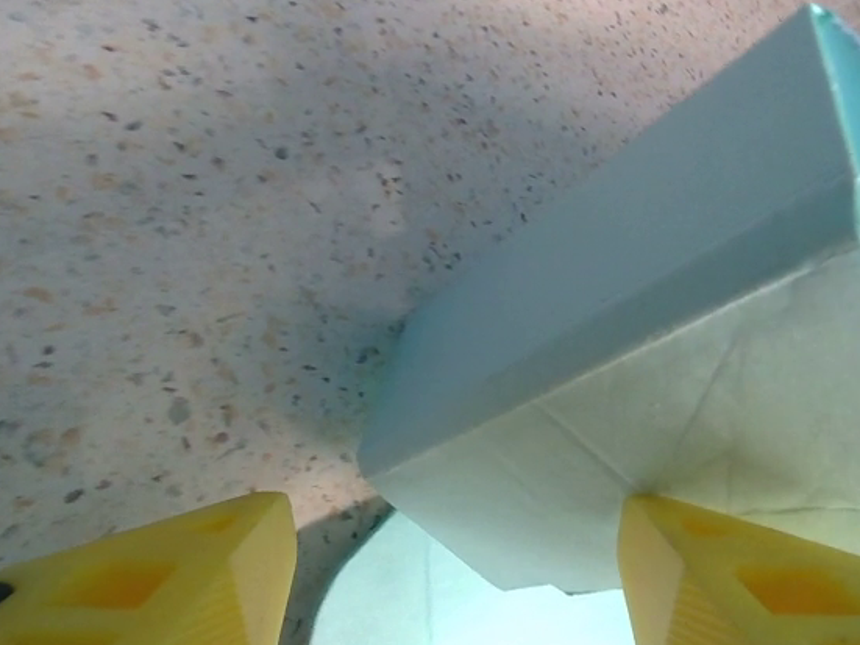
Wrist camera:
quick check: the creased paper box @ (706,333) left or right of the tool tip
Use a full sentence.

Horizontally, the creased paper box @ (706,333) is offset from the gripper to the right.

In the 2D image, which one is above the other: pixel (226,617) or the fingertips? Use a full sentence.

In the 2D image, the fingertips are above pixel (226,617).

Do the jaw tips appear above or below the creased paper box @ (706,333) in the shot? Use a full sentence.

In the shot, the jaw tips are below the creased paper box @ (706,333).

